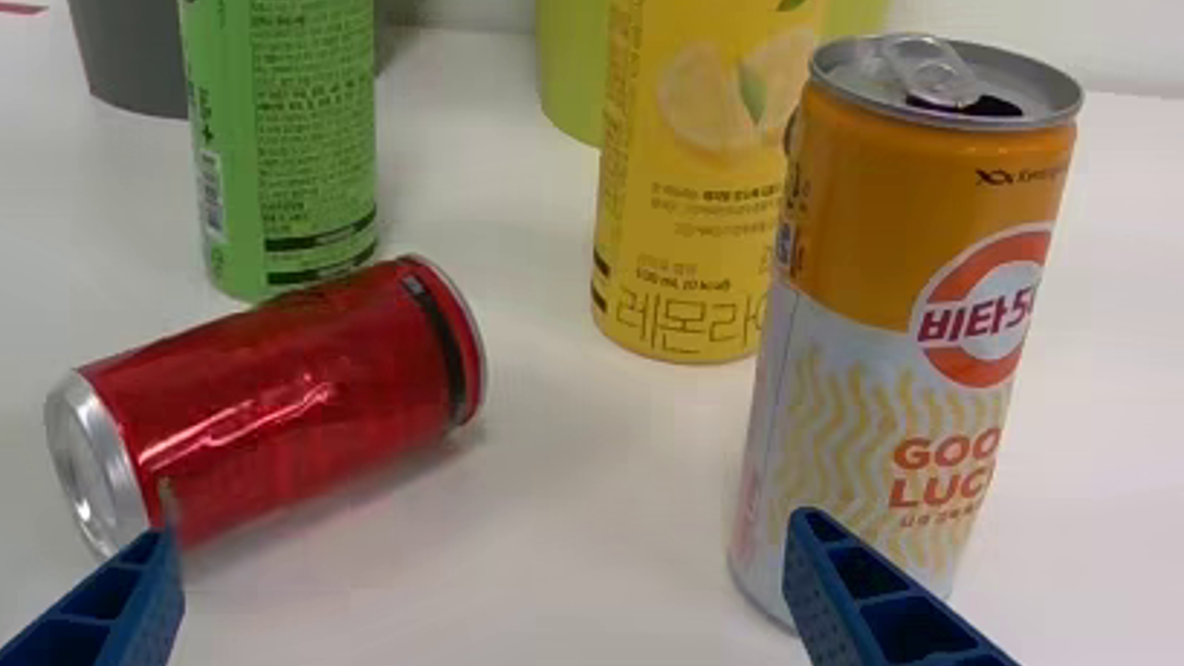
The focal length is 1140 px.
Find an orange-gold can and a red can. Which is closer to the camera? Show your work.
Orange-gold can: at (916, 215), depth ≈ 21.1 cm
Red can: at (212, 430), depth ≈ 26.2 cm
Depths: 21.1 < 26.2
Closer to the camera: orange-gold can
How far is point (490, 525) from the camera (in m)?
0.300
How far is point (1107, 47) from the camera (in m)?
0.614
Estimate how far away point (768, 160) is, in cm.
33.7
